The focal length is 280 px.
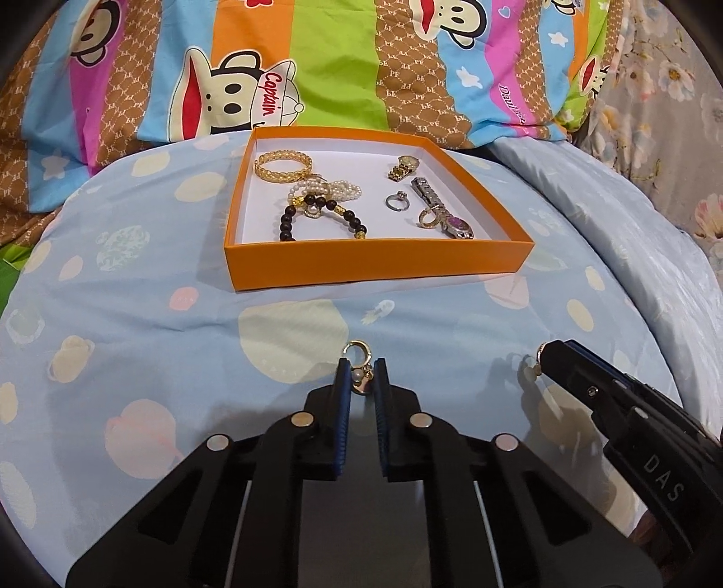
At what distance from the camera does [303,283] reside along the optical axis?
15.4 cm

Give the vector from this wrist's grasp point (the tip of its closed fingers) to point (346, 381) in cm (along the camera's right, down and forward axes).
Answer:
(-0.5, -0.1, -2.7)

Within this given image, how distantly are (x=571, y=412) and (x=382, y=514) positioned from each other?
130 mm

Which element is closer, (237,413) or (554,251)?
(237,413)

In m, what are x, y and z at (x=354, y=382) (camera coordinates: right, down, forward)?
(-0.003, 0.041, 0.124)

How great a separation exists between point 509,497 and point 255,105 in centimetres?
47.5

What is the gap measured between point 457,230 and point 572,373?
14.4cm

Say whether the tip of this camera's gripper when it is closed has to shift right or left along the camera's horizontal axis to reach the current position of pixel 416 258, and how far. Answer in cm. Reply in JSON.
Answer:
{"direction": "right", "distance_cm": 3.3}

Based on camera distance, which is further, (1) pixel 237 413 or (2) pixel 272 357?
(2) pixel 272 357

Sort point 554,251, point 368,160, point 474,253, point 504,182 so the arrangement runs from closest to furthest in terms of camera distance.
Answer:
point 474,253, point 554,251, point 368,160, point 504,182

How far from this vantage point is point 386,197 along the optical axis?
9.37 inches

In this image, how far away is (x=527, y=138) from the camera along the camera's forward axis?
1.474 feet

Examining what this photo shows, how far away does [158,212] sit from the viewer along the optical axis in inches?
7.07

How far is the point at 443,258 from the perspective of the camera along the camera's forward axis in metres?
0.166

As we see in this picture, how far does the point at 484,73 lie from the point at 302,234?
23.04 inches

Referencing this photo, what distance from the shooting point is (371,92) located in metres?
0.376

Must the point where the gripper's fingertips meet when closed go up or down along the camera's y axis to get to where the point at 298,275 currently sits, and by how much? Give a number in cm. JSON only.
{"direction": "up", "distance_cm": 4.5}

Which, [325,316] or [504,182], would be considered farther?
[504,182]

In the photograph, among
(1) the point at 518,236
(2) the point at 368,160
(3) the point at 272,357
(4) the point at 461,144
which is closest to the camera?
(3) the point at 272,357

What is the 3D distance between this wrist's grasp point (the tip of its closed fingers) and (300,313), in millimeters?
42

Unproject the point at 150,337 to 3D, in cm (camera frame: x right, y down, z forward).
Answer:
(-11.4, 2.3, 11.8)

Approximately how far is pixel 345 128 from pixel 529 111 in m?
0.528

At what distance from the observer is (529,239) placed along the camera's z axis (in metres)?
0.183

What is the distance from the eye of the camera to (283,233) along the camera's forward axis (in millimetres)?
171

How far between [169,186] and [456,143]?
413 millimetres

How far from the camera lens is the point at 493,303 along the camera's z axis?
174mm

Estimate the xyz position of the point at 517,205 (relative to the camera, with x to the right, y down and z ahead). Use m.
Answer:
(0.195, -0.110, 0.294)
